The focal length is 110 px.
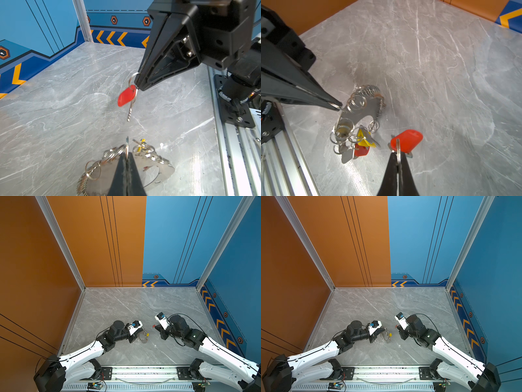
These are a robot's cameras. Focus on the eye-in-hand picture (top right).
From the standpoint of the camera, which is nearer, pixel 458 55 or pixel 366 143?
pixel 366 143

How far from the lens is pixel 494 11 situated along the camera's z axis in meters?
0.38

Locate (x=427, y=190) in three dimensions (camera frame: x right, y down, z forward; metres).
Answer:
(0.072, 0.172, 0.222)

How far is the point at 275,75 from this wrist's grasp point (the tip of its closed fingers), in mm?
129

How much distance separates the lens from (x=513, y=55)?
1.023ft

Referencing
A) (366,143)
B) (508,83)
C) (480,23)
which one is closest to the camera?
(366,143)

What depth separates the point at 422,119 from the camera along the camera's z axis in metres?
0.28

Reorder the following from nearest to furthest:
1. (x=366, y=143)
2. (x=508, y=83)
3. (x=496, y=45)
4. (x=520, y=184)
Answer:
(x=366, y=143), (x=520, y=184), (x=508, y=83), (x=496, y=45)

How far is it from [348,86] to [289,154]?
0.703 feet

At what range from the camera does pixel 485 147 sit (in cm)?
23.3

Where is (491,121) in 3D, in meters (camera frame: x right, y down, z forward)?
(0.241, 0.052, 0.251)

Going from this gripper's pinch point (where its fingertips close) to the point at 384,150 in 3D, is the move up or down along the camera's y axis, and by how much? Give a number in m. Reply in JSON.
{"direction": "down", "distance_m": 0.068}

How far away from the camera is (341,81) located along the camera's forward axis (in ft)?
1.19

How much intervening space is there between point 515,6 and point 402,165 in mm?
589

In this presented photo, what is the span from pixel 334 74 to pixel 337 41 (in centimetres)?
15.2

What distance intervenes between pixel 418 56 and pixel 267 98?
0.35 metres

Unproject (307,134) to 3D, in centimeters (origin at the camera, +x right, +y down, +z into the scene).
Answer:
(-22.0, 8.9, 30.6)

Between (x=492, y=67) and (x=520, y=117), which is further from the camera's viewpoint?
(x=492, y=67)

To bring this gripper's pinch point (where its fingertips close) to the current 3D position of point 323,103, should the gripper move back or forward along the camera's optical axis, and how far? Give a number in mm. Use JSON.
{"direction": "forward", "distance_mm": 23}

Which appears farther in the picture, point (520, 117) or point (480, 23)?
point (480, 23)

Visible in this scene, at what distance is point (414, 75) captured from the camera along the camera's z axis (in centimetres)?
33.2

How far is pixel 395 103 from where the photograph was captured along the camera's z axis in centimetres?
30.4

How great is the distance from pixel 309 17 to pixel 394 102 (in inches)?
22.46

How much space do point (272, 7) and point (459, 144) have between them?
0.77 m

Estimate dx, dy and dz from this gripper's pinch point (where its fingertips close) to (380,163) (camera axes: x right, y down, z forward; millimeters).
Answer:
(-29, 90, 157)

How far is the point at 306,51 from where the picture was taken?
0.15m

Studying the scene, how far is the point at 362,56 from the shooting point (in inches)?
15.44
